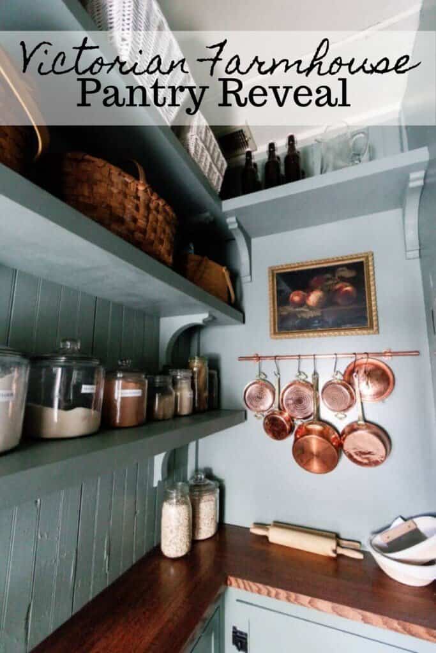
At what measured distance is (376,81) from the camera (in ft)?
3.48

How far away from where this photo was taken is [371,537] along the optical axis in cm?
97

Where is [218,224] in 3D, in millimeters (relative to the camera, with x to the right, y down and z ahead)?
(2, -397, 1200)

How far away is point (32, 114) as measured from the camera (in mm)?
447

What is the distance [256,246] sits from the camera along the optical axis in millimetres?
1288

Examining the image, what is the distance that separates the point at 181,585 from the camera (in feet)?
2.79

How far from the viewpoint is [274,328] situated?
46.8 inches

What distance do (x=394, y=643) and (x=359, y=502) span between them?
331 millimetres

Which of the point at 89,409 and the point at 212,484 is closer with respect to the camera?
the point at 89,409

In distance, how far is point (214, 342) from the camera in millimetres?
1307

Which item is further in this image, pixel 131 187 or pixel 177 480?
pixel 177 480

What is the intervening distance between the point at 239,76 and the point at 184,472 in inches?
58.8

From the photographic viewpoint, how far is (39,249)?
0.55 m

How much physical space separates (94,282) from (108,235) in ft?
0.67

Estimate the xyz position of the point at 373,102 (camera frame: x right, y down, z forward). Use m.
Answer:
(0.57, -0.83, 1.14)

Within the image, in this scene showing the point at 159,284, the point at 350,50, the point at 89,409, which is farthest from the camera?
the point at 350,50

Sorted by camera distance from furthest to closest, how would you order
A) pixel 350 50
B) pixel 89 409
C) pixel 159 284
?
pixel 350 50
pixel 159 284
pixel 89 409

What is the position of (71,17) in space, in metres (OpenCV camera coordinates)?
(-0.24, -0.50, 0.50)

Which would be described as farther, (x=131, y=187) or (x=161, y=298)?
(x=161, y=298)

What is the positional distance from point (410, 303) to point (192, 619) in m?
1.08

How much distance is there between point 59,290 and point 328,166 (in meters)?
0.99

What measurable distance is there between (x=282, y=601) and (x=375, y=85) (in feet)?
5.45

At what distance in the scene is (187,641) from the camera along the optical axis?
68 cm
